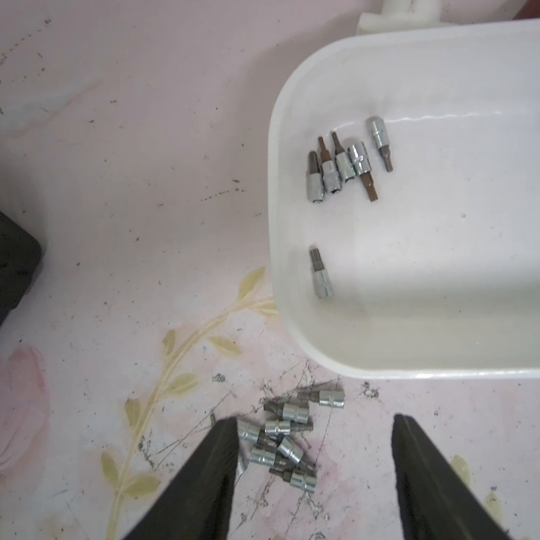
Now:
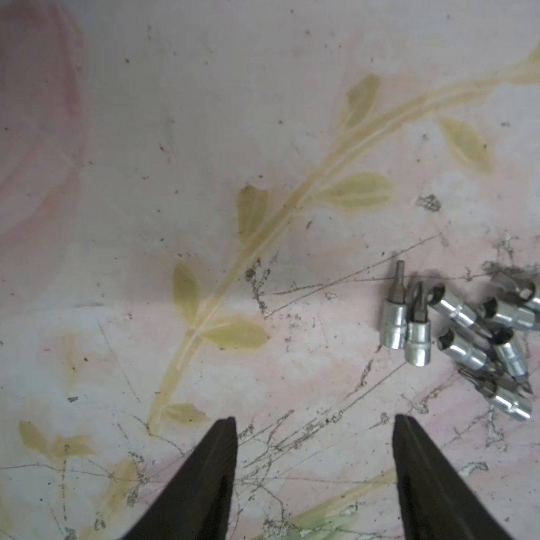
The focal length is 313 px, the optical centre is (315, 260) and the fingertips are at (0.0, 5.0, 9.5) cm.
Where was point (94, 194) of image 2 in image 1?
[56, 427]
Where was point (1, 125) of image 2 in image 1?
[11, 407]
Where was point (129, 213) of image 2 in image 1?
[74, 432]
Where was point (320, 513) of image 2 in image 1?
out of view
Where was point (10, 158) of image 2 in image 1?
[15, 422]
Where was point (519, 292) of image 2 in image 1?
[277, 412]
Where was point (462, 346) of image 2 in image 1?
[256, 455]
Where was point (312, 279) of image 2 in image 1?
[173, 438]
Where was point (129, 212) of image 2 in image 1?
[74, 431]
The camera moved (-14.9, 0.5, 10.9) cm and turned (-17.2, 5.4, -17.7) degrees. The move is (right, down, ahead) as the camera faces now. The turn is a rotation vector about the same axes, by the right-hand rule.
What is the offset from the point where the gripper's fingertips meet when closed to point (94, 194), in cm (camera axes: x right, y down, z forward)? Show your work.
Match in image 1: (56, 427)
Lens distortion: small
Without the rotation = (56, 427) rotated by (17.2, -5.4, 17.7) degrees = (-2, 242)
Disparity in x = -2 - 94 = -96 px
Pixels from centre = -2 - 315 = -317 px
Depth = (focal length × move right - pixels from centre × move ahead) / disparity = (313 × (-14.9) - (-317) × 10.9) / (-96) = (-4663.7 - (-3455.3)) / (-96) = -1208.4 / (-96) = 12.6 cm
Right of the camera = (x - centre x) × depth / focal length = (94 - 315) × 12.6 / 313 = -8.9 cm
Down from the camera = (y - centre y) × depth / focal length = (194 - 260) × 12.6 / 313 = -2.7 cm
From the fingertips = (right, down, depth) - fingertips = (-8.9, -2.7, 12.6) - (0.0, 5.0, 9.5) = (-8.9, -7.7, 3.1) cm
Between the fingers? no
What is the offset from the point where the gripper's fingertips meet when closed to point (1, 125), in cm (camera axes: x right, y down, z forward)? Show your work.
Match in image 1: (11, 407)
Lens distortion: small, but non-square pixels can throw off triangulation
Depth by eye ≈ 11.9 cm
Right of the camera ≈ -12.0 cm
Down from the camera ≈ -4.8 cm
From the fingertips = (right, down, depth) - fingertips = (-12.0, -4.8, 11.9) - (0.0, 5.0, 9.5) = (-12.0, -9.8, 2.4) cm
Between the fingers? no
